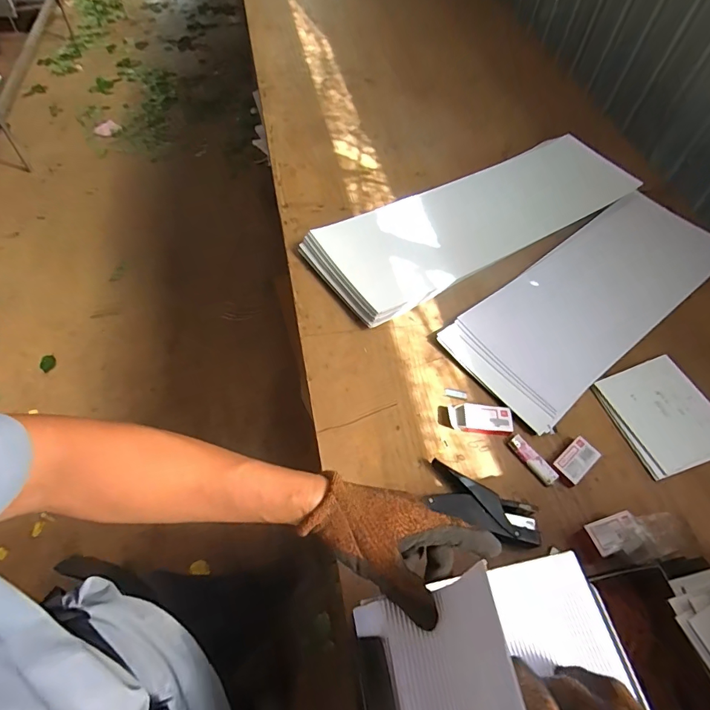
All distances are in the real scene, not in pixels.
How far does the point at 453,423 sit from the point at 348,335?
21.3cm

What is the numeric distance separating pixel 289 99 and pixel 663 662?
1293mm

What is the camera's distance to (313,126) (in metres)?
1.041

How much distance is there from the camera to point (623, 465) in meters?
0.611

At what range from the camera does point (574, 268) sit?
0.806 meters

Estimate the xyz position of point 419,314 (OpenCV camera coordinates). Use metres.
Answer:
(0.109, -0.068, 0.726)

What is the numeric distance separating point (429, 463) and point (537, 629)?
10.29 inches

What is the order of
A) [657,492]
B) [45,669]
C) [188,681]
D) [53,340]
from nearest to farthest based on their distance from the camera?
[45,669]
[188,681]
[657,492]
[53,340]

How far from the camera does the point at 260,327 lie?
1.843 metres

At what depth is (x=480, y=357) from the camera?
68.0 cm

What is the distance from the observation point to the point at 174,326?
184.8 centimetres

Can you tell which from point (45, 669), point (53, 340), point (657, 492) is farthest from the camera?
point (53, 340)

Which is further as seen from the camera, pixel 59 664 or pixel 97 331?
pixel 97 331

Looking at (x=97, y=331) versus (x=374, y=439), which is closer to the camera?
(x=374, y=439)

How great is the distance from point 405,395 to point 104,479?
0.415 m

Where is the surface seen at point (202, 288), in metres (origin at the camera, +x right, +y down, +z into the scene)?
(-0.673, -0.293, 1.890)

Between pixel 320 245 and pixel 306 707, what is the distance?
1.134 m

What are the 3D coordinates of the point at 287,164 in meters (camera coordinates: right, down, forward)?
(-0.148, -0.418, 0.936)

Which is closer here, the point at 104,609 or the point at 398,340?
the point at 104,609

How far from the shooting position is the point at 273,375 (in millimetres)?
1771

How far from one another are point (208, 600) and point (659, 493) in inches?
44.82

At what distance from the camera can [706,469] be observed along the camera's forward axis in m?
0.618

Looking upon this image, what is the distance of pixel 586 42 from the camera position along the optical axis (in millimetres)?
1335
